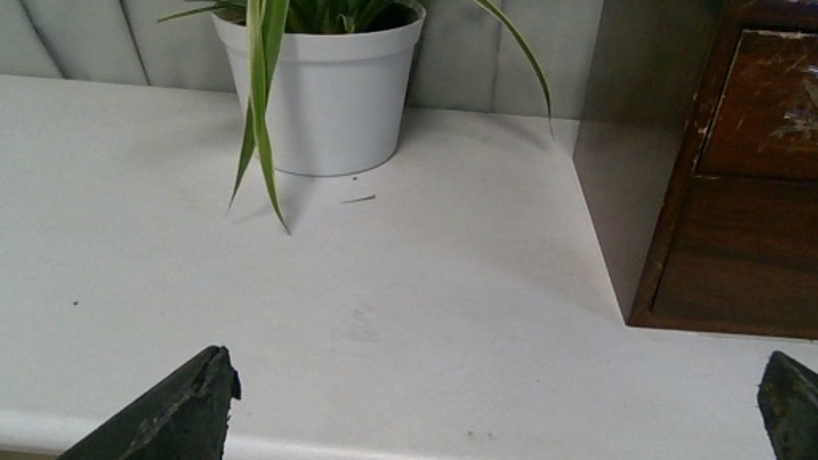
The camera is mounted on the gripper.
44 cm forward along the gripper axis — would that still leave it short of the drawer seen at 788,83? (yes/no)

No.

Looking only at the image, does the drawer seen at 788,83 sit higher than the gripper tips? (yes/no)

Yes.

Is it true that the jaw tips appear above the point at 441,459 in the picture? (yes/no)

Yes.

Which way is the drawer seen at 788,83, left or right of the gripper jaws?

Right.

